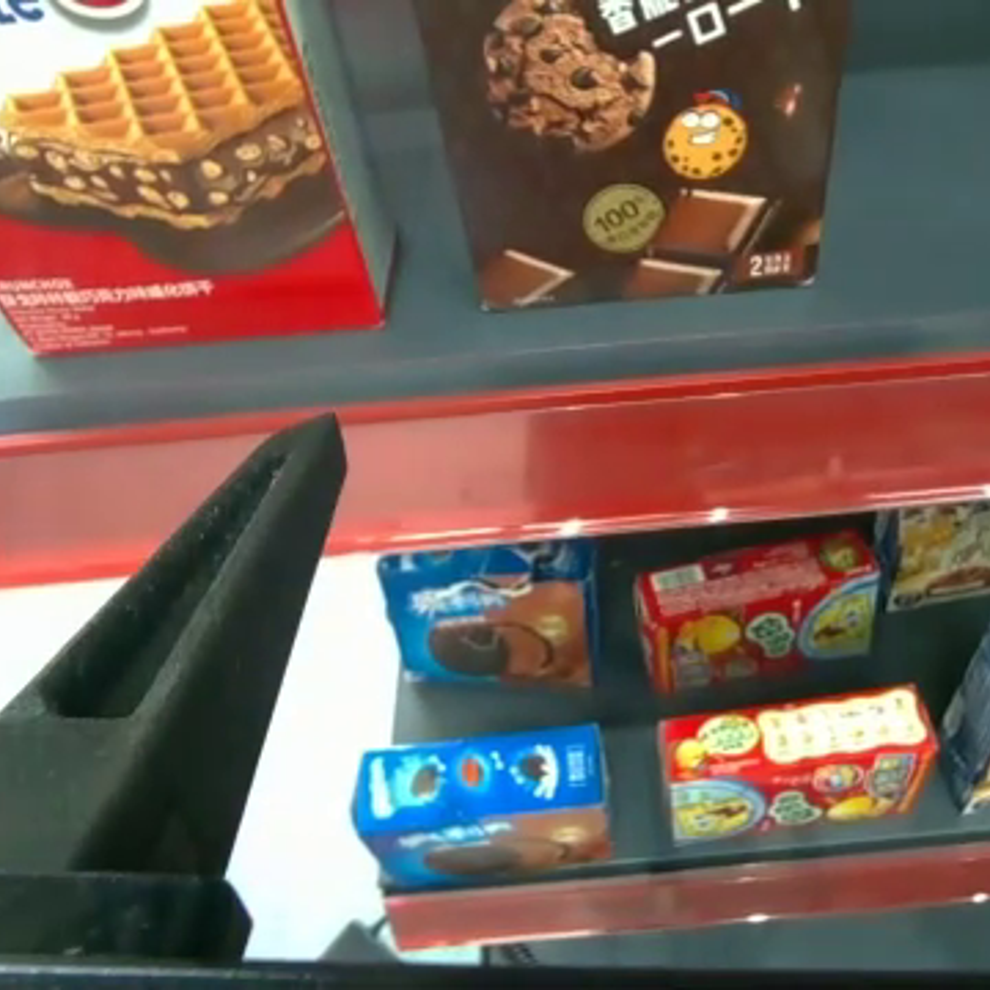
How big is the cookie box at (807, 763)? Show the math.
True size ≈ 15.1 cm
Endpoints: (667, 783), (937, 745)
Size in pixels = √((937 − 667)² + (783 − 745)²) = 273 px
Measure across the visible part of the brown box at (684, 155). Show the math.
True size ≈ 8.9 cm
Endpoints: (449, 155), (829, 155)
Size in pixels = 829 − 449 = 380 px
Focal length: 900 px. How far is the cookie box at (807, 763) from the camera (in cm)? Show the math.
Depth = focal length × true size / size in pixels = 900 × 15.1 / 273 = 49.8 cm
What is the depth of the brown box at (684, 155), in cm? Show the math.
Depth = focal length × true size / size in pixels = 900 × 8.9 / 380 = 21.1 cm
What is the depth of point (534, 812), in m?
0.477
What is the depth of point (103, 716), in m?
0.080
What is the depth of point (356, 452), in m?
0.229
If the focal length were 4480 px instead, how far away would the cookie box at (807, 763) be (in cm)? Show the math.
Depth = focal length × true size / size in pixels = 4480 × 15.1 / 273 = 247.8 cm
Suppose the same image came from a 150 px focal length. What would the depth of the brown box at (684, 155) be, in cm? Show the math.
Depth = focal length × true size / size in pixels = 150 × 8.9 / 380 = 3.5 cm
